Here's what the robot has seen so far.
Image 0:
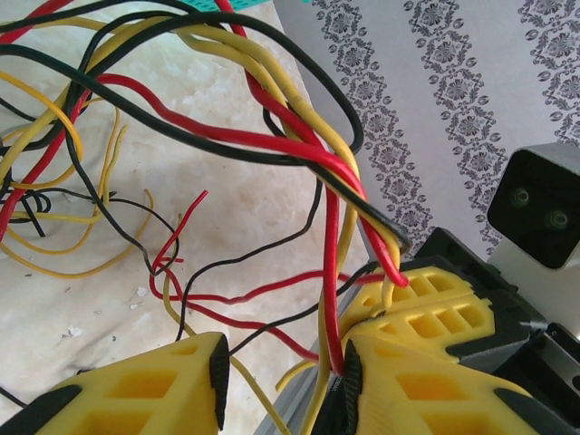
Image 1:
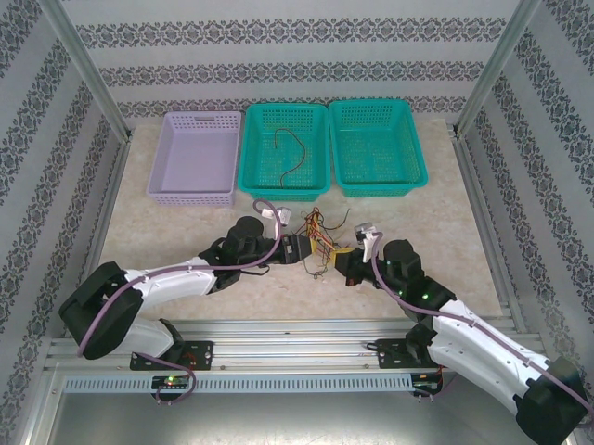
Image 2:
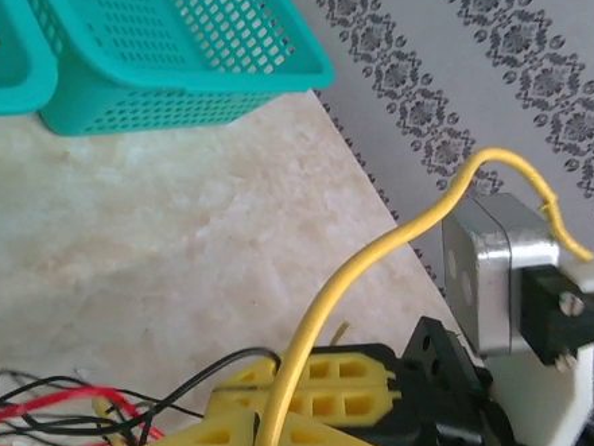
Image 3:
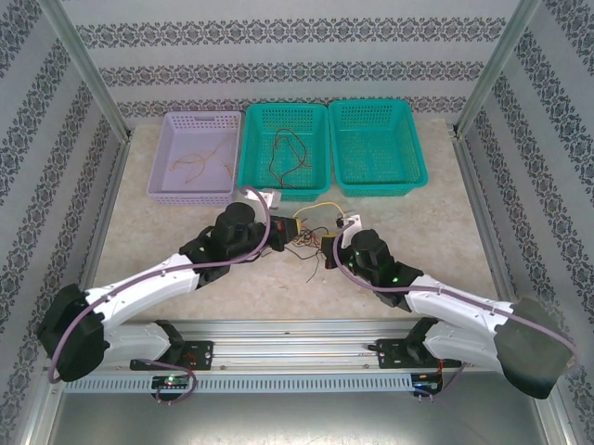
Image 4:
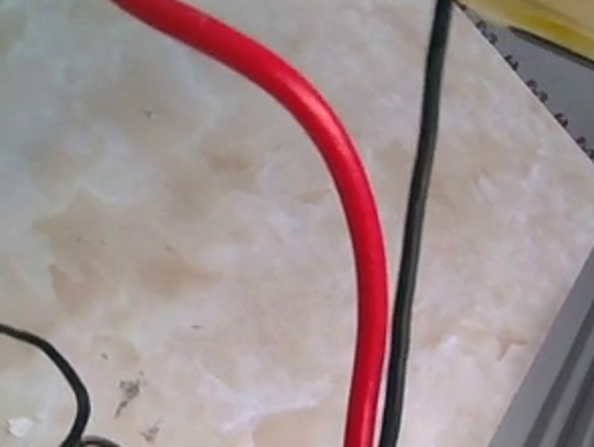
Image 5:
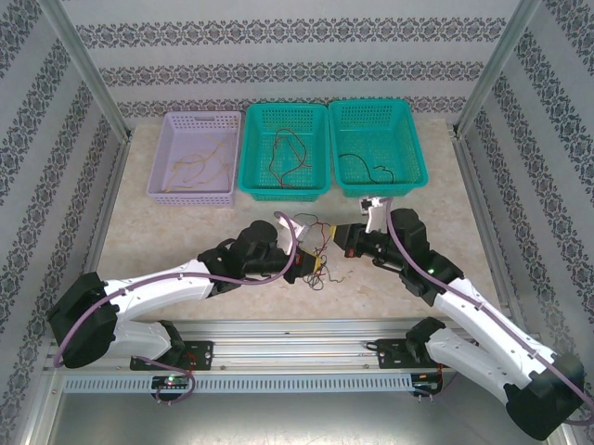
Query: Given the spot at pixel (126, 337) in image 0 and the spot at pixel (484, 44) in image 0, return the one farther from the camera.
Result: the spot at pixel (484, 44) in image 0
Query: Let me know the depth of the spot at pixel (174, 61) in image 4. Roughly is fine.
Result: approx. 37 cm
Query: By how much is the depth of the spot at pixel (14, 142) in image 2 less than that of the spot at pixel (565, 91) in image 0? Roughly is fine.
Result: 16 cm
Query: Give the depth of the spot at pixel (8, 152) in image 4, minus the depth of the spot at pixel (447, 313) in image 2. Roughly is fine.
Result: -32 cm
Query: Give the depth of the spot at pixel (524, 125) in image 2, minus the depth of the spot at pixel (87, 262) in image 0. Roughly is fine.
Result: 41 cm
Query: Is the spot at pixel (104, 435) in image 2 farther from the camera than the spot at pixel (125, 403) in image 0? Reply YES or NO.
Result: YES
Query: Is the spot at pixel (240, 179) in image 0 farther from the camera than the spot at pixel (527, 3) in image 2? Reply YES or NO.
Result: NO
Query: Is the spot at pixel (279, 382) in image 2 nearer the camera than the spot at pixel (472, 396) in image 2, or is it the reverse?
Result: the spot at pixel (279, 382) in image 2
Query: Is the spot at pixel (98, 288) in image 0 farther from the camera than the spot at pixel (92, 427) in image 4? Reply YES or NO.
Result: NO
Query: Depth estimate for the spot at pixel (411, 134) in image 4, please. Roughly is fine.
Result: approx. 45 cm
